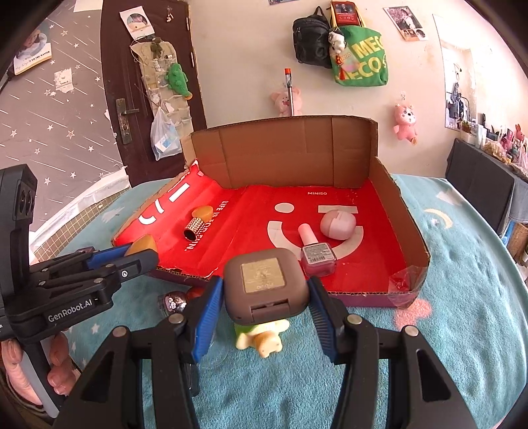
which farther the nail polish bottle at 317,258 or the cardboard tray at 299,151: The cardboard tray
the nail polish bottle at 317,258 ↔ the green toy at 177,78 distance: 128.1 centimetres
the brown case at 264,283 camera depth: 11.0 centimetres
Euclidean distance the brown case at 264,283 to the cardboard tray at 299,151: 29.5 centimetres
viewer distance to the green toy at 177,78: 87.0 centimetres
